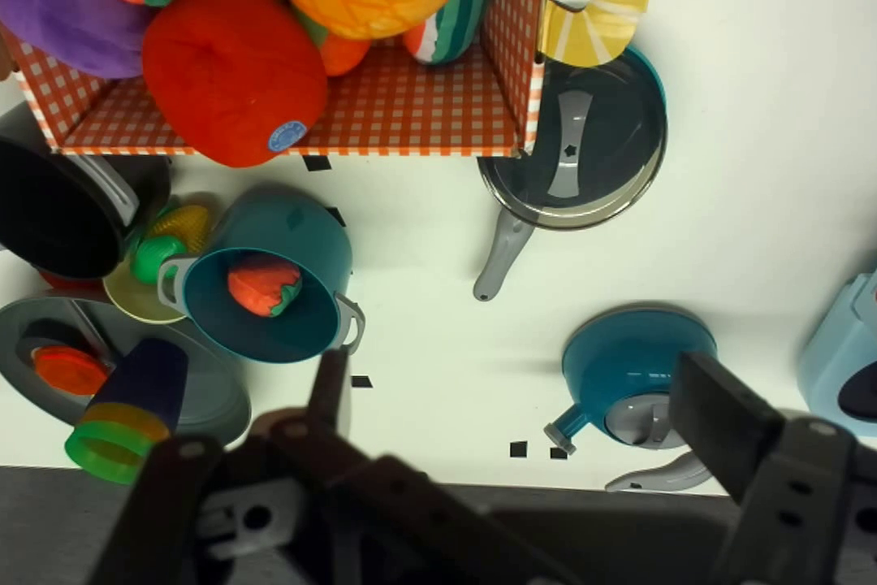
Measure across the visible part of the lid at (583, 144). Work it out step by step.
Real size ≈ 11.8 cm
Endpoints: (528, 222), (643, 61)
Apparent size = sqrt((643 - 528)^2 + (222 - 61)^2) = 198 px
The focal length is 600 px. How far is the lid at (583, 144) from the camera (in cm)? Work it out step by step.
Depth = focal length * real size / apparent size = 600 * 11.8 / 198 = 35.8 cm
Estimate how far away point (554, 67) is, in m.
0.343
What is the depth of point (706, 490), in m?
0.691
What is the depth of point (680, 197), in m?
0.419
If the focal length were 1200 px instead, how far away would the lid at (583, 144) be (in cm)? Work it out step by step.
Depth = focal length * real size / apparent size = 1200 * 11.8 / 198 = 71.5 cm
